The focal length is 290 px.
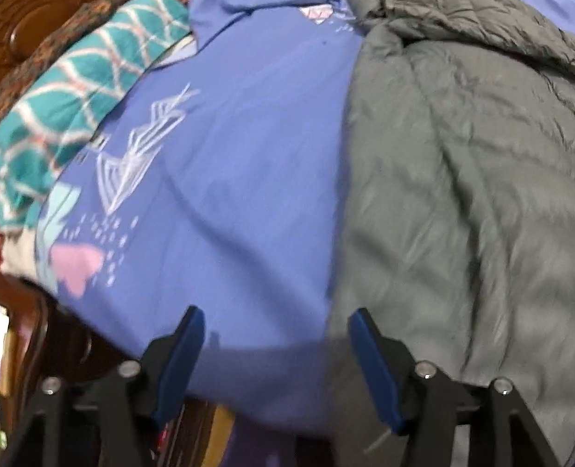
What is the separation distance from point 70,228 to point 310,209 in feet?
0.748

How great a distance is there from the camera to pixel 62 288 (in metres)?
0.218

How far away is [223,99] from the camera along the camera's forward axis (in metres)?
0.290

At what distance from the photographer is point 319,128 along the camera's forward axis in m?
0.227

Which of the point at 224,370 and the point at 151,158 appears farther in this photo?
the point at 151,158

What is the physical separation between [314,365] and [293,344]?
0.016 meters

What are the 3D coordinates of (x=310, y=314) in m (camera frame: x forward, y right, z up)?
(0.145, 0.012, -0.042)

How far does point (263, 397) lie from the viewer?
148mm

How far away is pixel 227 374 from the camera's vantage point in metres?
0.157

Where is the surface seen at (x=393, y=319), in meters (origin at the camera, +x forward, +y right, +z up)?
(0.114, 0.046, -0.037)

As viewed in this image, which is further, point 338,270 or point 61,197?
point 61,197

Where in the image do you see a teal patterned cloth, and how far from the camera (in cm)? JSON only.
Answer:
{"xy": [65, 104], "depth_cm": 25.5}

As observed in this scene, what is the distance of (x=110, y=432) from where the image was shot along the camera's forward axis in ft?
0.148

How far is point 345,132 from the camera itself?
8.53 inches

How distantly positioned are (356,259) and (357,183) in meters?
0.044

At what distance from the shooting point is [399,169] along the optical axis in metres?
0.151

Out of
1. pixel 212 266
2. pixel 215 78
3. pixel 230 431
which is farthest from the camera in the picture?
pixel 230 431

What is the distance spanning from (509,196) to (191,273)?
0.670 ft
